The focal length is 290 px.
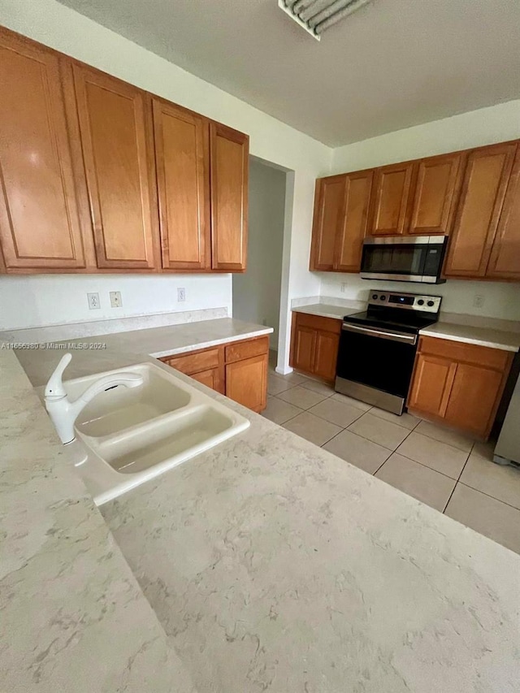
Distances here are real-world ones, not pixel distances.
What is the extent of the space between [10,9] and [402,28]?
2.06m

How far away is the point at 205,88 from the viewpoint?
2.22 meters

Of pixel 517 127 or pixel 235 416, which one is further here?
pixel 517 127

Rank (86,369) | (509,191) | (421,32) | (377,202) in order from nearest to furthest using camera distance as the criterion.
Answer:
(86,369) < (421,32) < (509,191) < (377,202)

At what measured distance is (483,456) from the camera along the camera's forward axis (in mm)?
2250

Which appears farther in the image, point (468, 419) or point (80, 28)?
point (468, 419)

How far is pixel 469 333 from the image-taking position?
2420 mm

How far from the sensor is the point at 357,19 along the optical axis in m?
1.59

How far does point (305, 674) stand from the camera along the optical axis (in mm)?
370

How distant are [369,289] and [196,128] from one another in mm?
2414

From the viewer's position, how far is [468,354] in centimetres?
234

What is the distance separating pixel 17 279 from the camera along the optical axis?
1631 millimetres

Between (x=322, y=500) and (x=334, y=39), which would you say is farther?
(x=334, y=39)

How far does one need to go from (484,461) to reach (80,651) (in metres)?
2.73

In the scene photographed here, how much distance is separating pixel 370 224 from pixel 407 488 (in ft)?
7.95

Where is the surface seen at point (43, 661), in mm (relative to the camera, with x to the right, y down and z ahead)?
(-226, 329, 302)

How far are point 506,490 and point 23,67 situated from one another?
351 centimetres

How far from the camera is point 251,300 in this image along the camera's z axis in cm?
470

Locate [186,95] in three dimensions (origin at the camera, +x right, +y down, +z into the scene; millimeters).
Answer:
(-541, -1847, 2127)

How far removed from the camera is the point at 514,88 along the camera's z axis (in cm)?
215

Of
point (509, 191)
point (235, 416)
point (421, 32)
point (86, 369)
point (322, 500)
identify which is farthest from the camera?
point (509, 191)

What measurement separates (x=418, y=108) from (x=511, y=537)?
3232 mm

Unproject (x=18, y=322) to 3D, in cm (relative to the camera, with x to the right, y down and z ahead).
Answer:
(-139, -14, 166)
